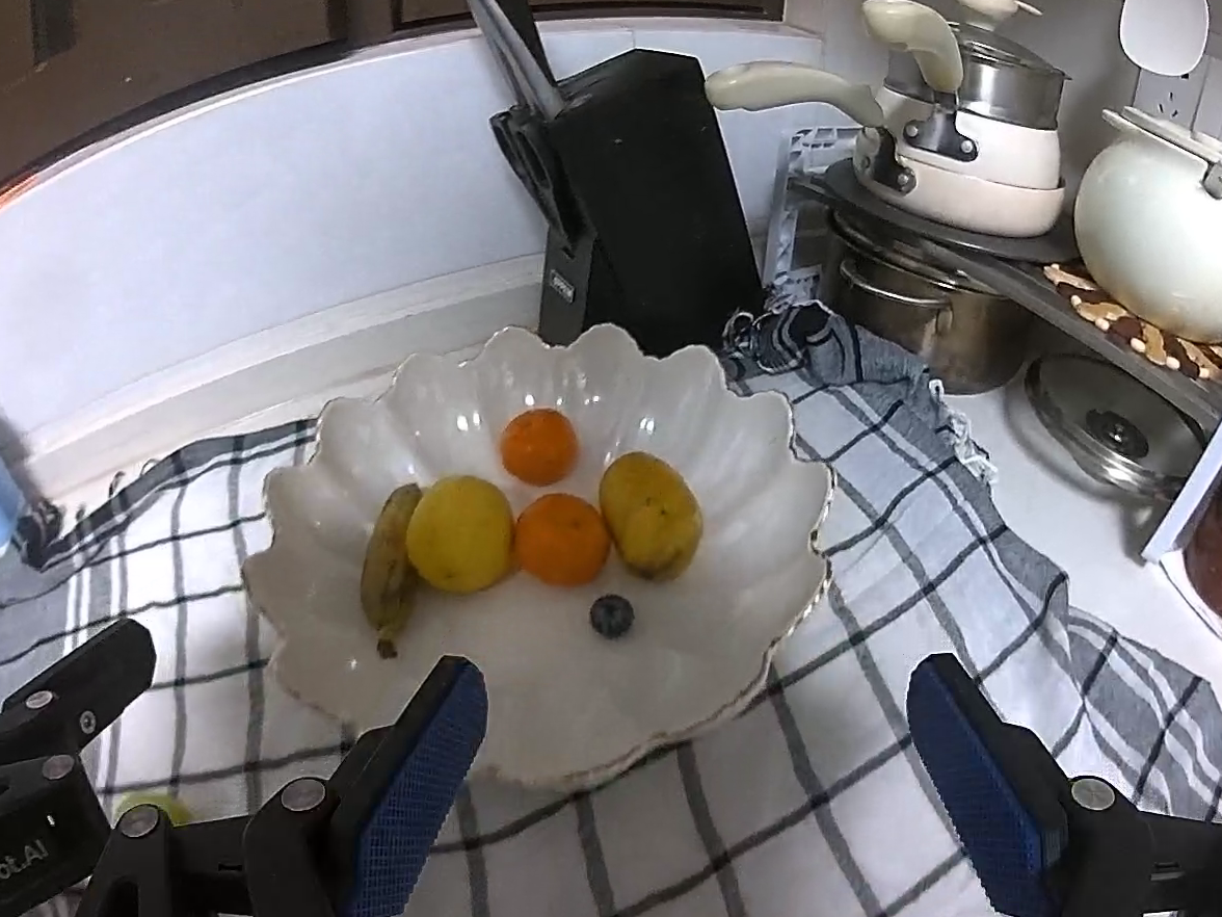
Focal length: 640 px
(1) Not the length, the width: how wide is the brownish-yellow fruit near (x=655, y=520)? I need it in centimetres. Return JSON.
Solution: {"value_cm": 4.5}
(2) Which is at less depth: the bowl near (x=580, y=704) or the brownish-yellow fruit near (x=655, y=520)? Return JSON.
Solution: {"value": "bowl"}
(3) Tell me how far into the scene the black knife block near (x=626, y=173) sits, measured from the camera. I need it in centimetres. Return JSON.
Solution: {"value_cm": 36.3}
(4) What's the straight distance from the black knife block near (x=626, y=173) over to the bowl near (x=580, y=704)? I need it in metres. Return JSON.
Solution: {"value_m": 0.306}
